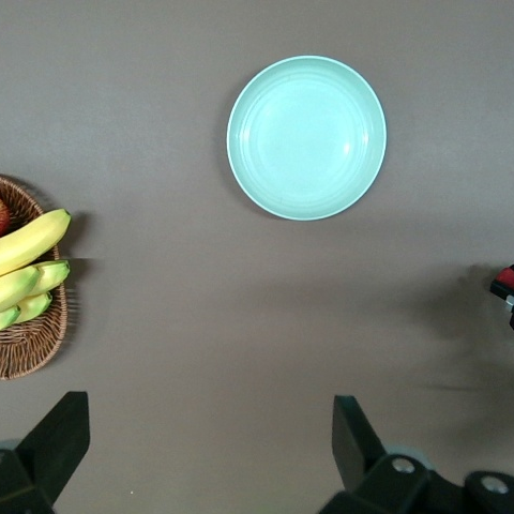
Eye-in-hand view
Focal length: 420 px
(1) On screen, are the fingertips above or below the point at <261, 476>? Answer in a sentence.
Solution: In the 2D image, the fingertips are above the point at <261, 476>.
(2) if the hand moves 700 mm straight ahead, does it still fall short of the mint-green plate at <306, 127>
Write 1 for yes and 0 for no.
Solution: 0
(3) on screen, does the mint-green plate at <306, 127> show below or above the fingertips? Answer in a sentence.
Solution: The mint-green plate at <306, 127> appears above the fingertips in the camera image.
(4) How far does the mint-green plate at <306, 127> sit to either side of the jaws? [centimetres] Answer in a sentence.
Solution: Compared with the fingertips, the mint-green plate at <306, 127> sits off to the side by 9.8 cm to the right.
